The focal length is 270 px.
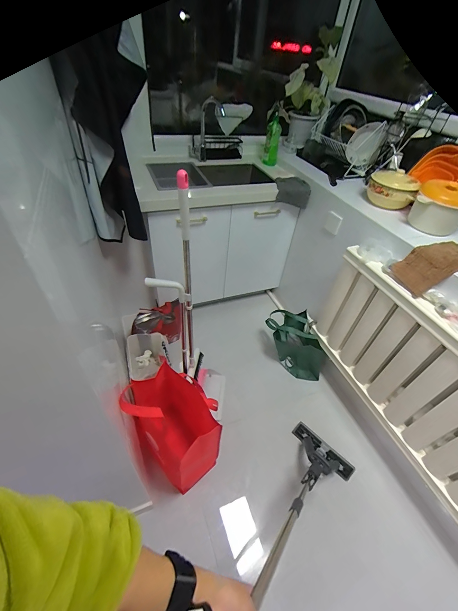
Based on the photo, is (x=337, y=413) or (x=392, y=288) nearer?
(x=392, y=288)

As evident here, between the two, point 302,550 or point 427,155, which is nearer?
point 302,550

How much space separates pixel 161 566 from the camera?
338 mm

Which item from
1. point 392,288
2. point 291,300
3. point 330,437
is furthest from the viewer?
point 291,300

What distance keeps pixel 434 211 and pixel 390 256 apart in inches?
8.03

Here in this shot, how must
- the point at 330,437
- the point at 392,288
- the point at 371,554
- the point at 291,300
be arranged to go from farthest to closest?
the point at 291,300 > the point at 330,437 > the point at 371,554 > the point at 392,288

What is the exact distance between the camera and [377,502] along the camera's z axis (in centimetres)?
120.9

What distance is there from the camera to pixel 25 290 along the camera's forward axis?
0.338 m

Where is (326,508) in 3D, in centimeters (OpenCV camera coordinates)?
(42.0, 87.3, 117.3)

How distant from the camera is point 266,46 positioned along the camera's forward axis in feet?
6.578

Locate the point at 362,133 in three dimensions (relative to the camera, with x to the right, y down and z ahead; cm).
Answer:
(62.9, -80.8, 128.1)

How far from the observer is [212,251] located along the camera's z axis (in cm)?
147.6

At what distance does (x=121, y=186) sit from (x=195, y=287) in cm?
70.6

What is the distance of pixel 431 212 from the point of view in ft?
3.219

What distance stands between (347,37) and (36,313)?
6.482 feet

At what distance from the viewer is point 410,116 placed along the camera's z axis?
1.166m

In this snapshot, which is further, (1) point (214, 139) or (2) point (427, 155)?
(1) point (214, 139)

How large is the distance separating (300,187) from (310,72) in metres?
0.666

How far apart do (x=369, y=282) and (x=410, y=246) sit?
18.0 cm

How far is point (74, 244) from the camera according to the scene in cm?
115.8

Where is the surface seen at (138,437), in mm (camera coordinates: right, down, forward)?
(-356, 521, 1071)

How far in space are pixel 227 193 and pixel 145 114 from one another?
0.422 metres

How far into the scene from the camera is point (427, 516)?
117.0 cm
